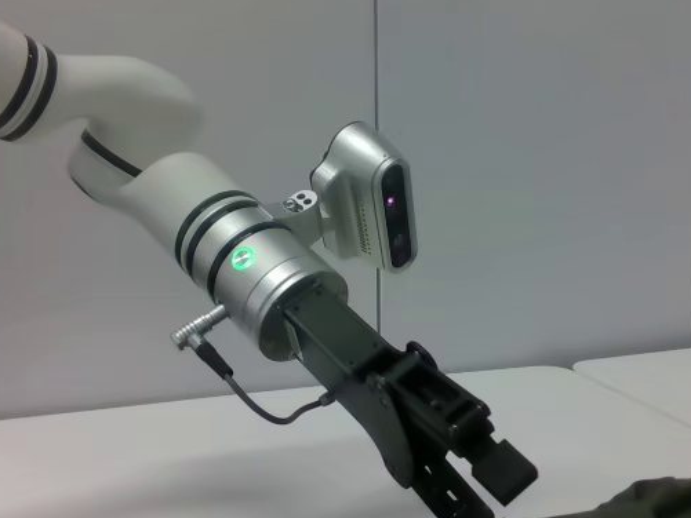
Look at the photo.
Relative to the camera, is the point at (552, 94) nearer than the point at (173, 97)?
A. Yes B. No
B

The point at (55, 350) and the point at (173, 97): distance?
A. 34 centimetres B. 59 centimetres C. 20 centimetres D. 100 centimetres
A

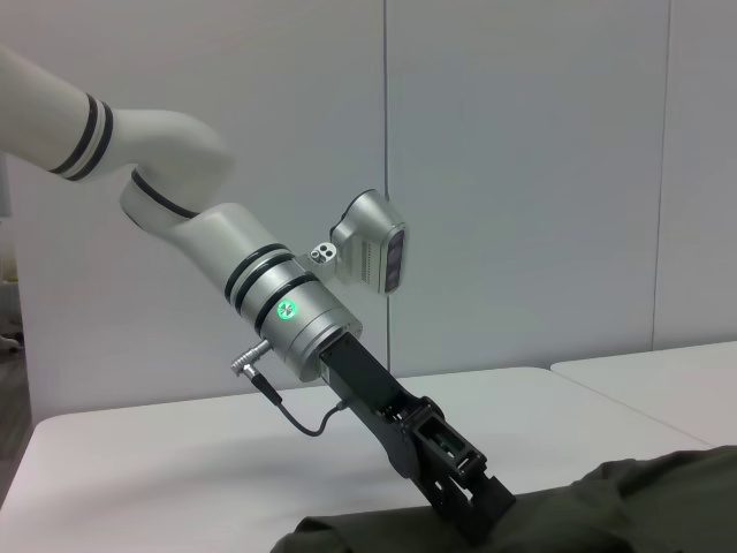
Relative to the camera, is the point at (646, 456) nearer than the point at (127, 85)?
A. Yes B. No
A

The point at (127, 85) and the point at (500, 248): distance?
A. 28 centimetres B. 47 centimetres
B

